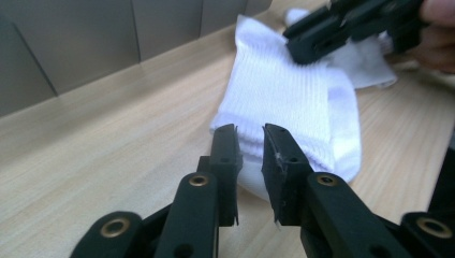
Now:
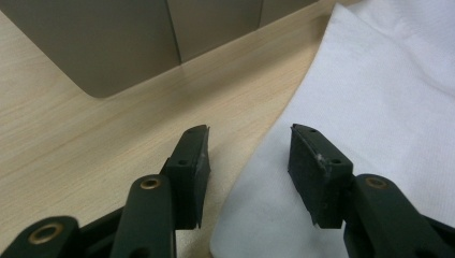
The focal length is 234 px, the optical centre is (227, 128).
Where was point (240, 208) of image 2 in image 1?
hidden
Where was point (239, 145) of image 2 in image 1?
[112, 168]
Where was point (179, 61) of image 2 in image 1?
[55, 93]
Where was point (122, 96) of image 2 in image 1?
out of view
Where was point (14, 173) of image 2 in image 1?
out of view
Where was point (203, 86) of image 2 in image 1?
[80, 115]
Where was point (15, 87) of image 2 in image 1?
out of view
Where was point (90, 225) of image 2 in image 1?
on the gripper
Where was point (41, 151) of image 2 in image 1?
out of view
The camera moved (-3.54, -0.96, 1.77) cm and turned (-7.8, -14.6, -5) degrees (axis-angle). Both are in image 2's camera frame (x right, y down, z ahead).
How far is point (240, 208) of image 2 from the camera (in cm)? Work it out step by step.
Same point in image 1: hidden, so can't triangulate
Depth ≈ 10.5 cm
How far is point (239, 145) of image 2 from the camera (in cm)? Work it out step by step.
Same point in image 1: (112, 168)
Lens distortion: small
With the camera's turn undone = (112, 168) rotated by (7.8, 14.6, 5) degrees = (179, 127)
Shift in x = 179 − 239 = -60 px
Pixels from centre = 179 − 227 = -48 px
Depth = (focal length × move right − pixels from centre × move ahead) / shift = (234 × (-3.54) − (-48) × 1.77) / (-60) = (-828.36 − (-84.96)) / (-60) = -743.4 / (-60) = 12.4 cm
